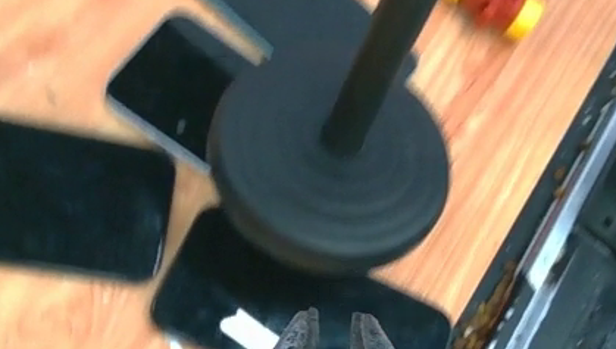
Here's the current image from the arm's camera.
Looking at this photo, what's the depth of pixel (478, 277)? No need to be exact.
Approx. 35 cm
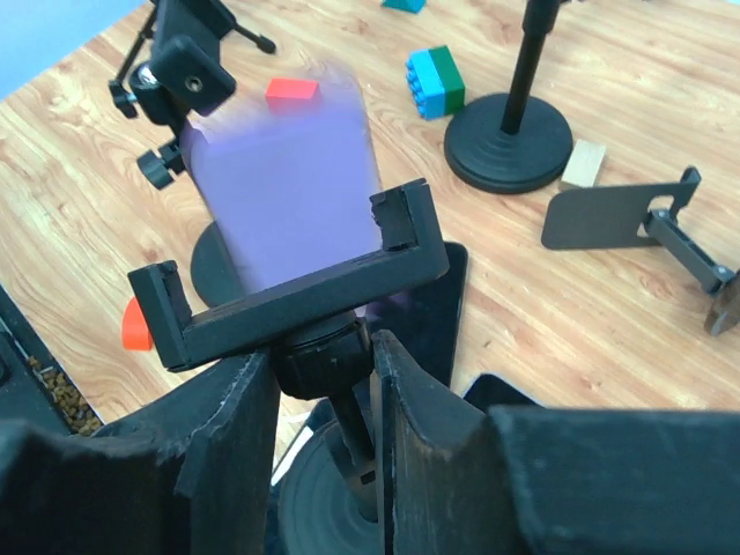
Looking at this photo, what's the depth of pixel (452, 325)? No need to be exact.
Approx. 37 cm
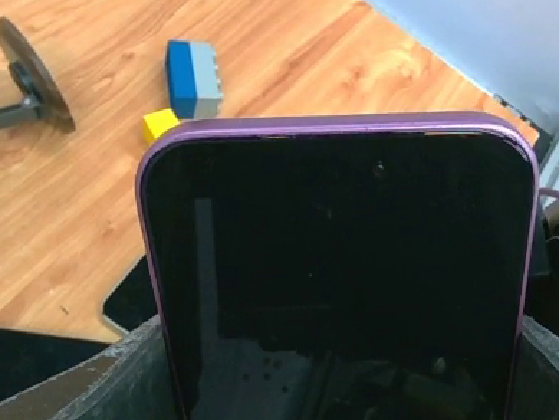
Looking at this photo, what's the depth of pixel (243, 291)? No need to be exact.
Approx. 12 cm
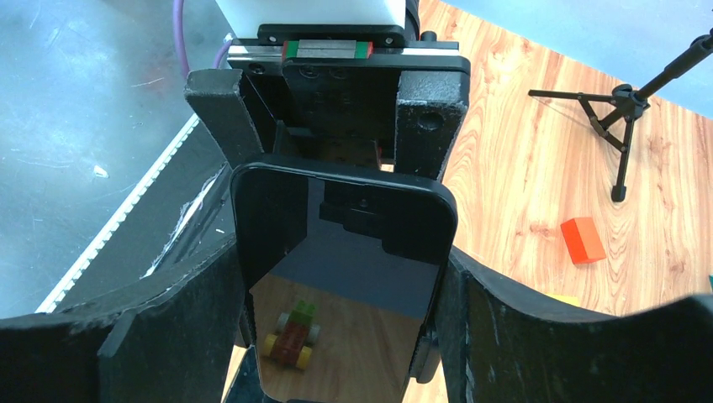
Looking at this photo, what's the depth of pixel (283, 274)? No need to be exact.
Approx. 13 cm
